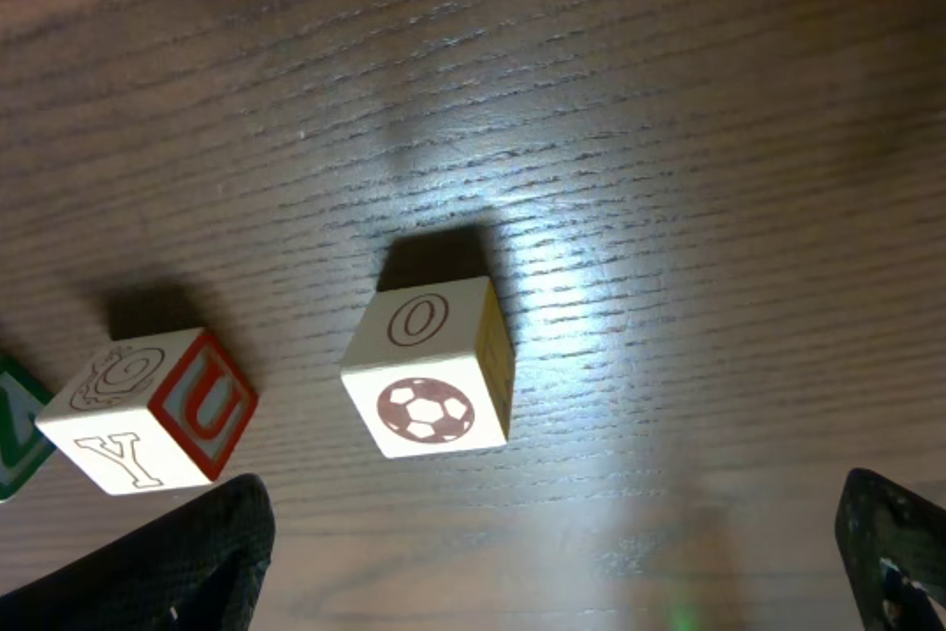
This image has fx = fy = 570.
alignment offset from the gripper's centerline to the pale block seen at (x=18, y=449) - left by 14.6 cm and down by 2.8 cm
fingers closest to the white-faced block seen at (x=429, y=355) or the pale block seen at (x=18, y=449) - the white-faced block
